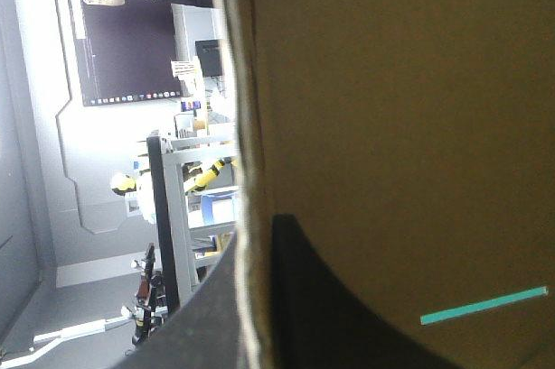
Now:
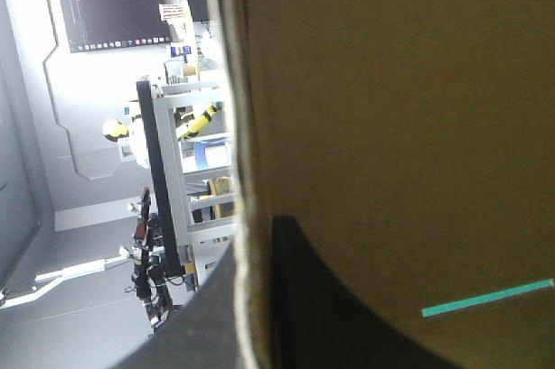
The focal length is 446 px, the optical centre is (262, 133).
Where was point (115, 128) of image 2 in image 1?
[123, 182]
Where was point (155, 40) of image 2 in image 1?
[166, 94]
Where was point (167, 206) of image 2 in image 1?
[172, 261]
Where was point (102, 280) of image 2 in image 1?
[102, 342]
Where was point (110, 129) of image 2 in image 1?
[118, 182]
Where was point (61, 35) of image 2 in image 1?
[76, 90]
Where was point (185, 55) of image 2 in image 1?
[195, 110]
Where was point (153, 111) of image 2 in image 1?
[161, 164]
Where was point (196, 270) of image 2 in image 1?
hidden
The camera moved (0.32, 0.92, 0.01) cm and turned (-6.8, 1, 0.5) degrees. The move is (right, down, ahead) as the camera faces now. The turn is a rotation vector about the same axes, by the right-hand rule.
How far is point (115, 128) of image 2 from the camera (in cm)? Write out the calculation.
In image 1: (123, 182)
Lens distortion: small
Without the rotation = (123, 182) rotated by (6.8, -1, -0.5) degrees = (115, 130)
Parallax in y = 130 - 128 = 2 px, too small to triangulate
Estimated depth ≈ 277.9 cm
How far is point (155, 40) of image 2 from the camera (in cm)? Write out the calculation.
In image 1: (166, 94)
Lens distortion: small
Without the rotation = (166, 94) rotated by (6.8, -1, -0.5) degrees = (155, 40)
Parallax in x = 155 - 155 = 0 px, too small to triangulate
Estimated depth ≈ 368.0 cm
